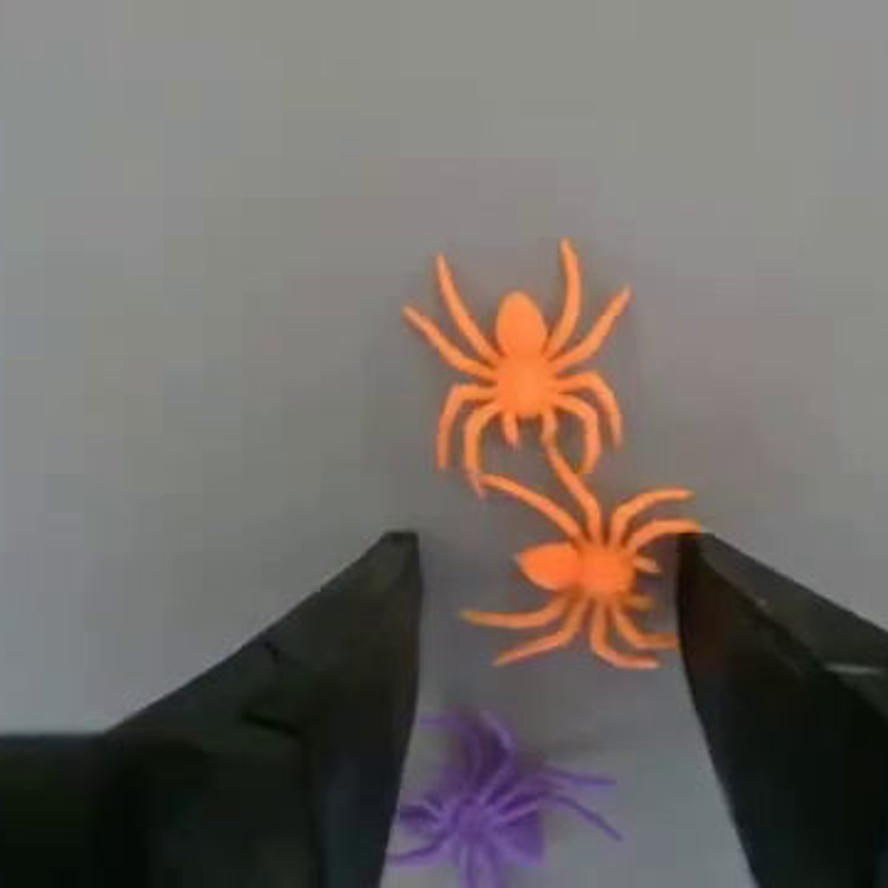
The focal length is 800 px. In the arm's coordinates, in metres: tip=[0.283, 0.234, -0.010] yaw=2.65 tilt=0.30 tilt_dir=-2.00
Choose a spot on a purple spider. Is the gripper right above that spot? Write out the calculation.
Purple spider: at (492, 795)
Spot straight below the gripper: (553, 581)
Error right in the picture ~ -0.009 m
Error up in the picture ~ -0.028 m
Picture right, in the arm's axes = (cos(yaw), sin(yaw)) = (cos(2.65), sin(2.65)) = (-0.882, 0.472)
Picture up, in the arm's axes = (-sin(yaw), cos(yaw)) = (-0.472, -0.882)
Move = error right * picture right + error up * picture up = -0.009 * (-0.882, 0.472) + (-0.028) * (-0.472, -0.882) = (0.021, 0.020) m
Target = tip + move = (0.283, 0.234) + (0.021, 0.020) = (0.304, 0.254) m
Length of the move = sqrt(0.021**2 + 0.020**2) = 0.029 m
Lined up (within 0.02 m)? 0.029 >= 0.02, so no
